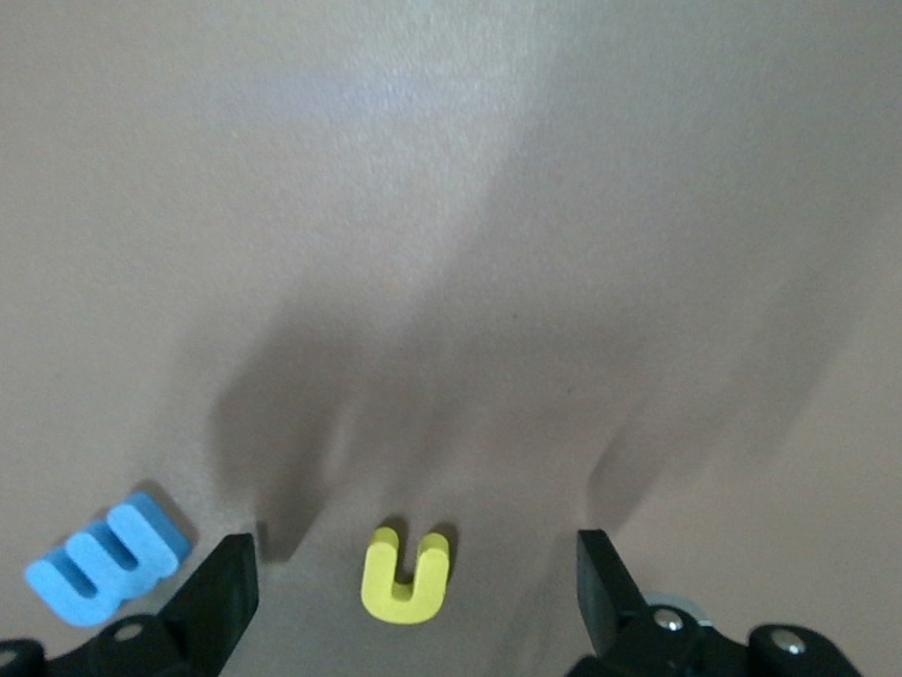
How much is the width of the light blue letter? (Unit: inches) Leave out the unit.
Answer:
0.9
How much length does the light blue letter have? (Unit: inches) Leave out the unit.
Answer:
1.5
